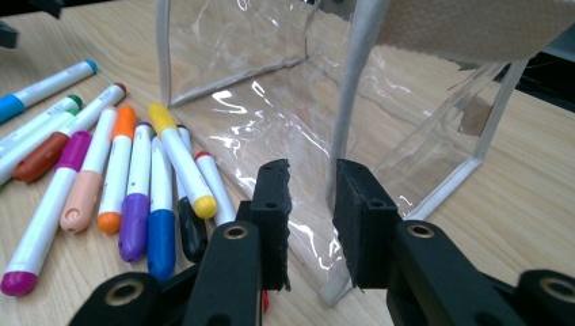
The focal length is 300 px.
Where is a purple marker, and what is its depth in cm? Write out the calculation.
Location: (25, 266)
Edge pixels: (36, 209), (59, 218)
Size in pixels = sqrt((59 - 36)^2 + (218 - 209)^2) = 25 px
Physical size ≈ 1.5 cm
Distance from the camera = focal length * physical size / size in pixels = 300 * 1.5 / 25 = 18.0 cm
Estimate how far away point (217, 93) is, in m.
0.325
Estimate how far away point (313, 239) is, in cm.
20.6
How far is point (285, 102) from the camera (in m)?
0.323
